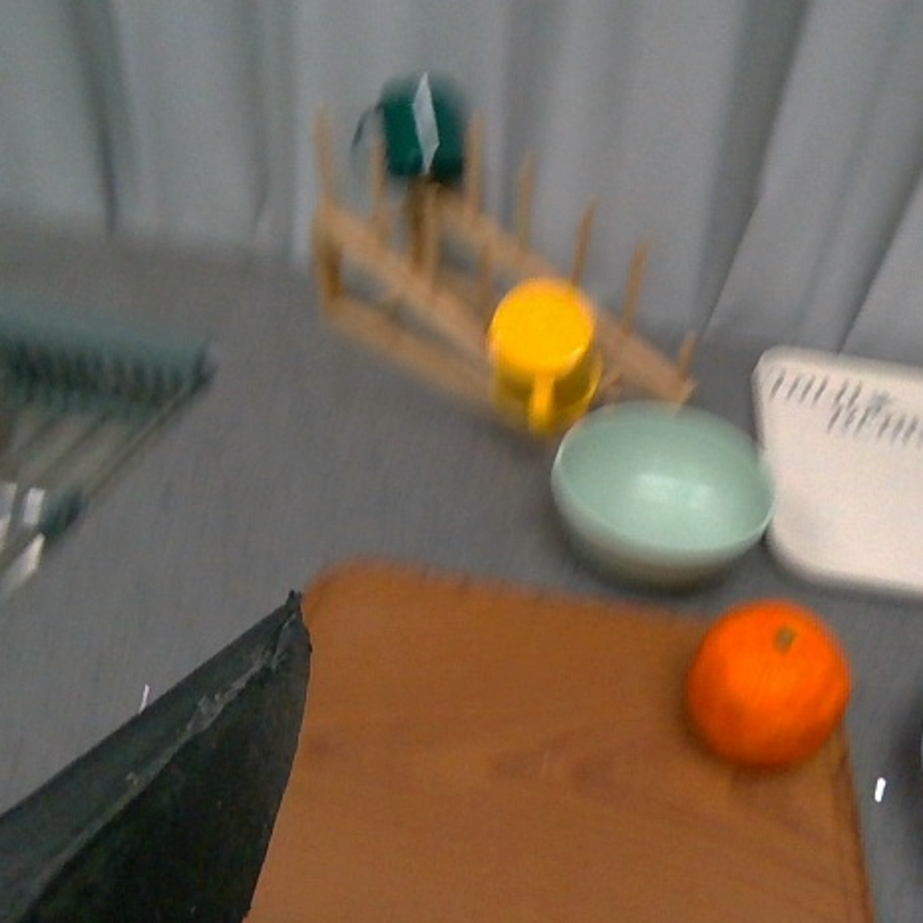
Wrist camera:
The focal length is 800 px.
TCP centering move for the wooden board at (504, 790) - left: 0.034 meters; down: 0.240 meters
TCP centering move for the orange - right: 0.087 meters; down: 0.185 meters
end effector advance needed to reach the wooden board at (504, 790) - 0.175 meters
